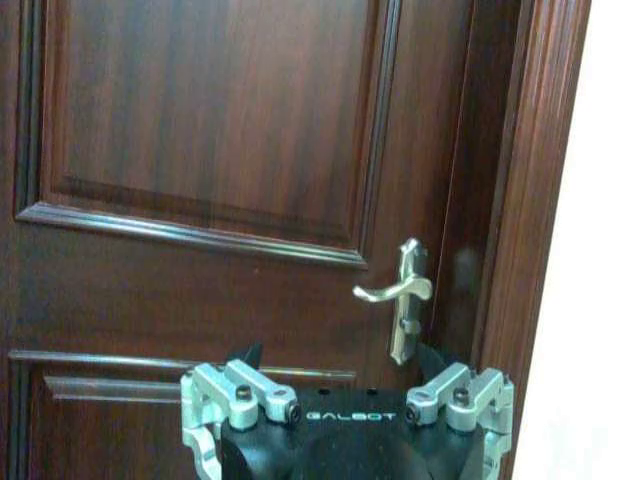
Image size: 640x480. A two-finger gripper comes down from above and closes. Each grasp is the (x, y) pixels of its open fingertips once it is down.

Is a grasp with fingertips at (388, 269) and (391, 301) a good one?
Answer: Yes

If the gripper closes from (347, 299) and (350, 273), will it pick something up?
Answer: No

